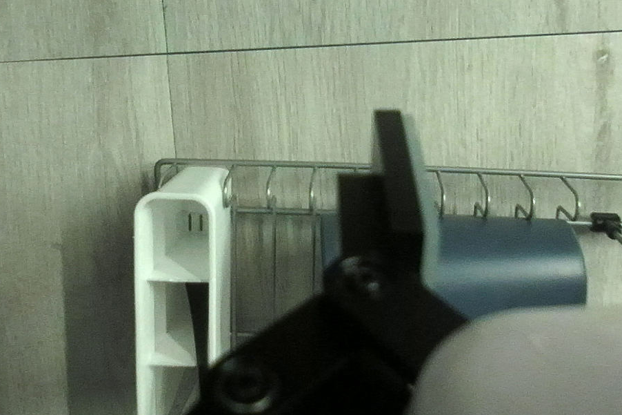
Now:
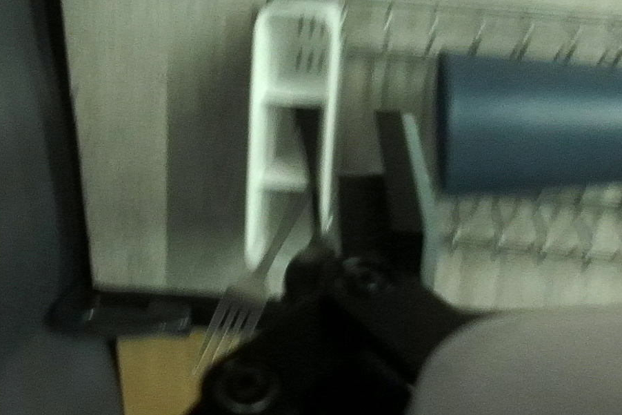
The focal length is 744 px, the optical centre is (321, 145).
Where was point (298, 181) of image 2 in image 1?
[188, 355]
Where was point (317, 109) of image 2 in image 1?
[204, 282]
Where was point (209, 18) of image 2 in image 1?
[100, 185]
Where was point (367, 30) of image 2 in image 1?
[254, 189]
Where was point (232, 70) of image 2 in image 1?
[125, 237]
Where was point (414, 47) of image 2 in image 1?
[299, 205]
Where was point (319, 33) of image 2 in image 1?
[198, 212]
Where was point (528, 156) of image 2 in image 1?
hidden
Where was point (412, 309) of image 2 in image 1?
on the gripper
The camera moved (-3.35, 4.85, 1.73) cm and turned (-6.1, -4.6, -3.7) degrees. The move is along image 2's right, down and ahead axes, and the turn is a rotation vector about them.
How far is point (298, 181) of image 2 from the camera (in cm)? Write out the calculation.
In image 1: (188, 355)
Lens distortion: small
With the camera's turn undone = (188, 355) rotated by (6.1, 4.6, 3.7) degrees = (241, 263)
Shift in y = 263 - 181 = 82 px
Pixels from centre = 263 - 145 = 118 px
Depth = (focal length * move down - pixels from centre * move ahead) / shift = (744 * 4.85 - 118 * 1.73) / 82 = (3608.4 - 204.14) / 82 = 3404.26 / 82 = 41.5 cm
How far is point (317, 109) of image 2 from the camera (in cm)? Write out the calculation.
In image 1: (204, 282)
Lens distortion: small
With the camera's turn undone = (204, 282) rotated by (6.1, 4.6, 3.7) degrees = (260, 195)
Shift in y = 195 - 109 = 86 px
Pixels from centre = 195 - 145 = 50 px
Depth = (focal length * move down - pixels from centre * move ahead) / shift = (744 * 4.85 - 50 * 1.73) / 86 = (3608.4 - 86.5) / 86 = 3521.9 / 86 = 41.0 cm
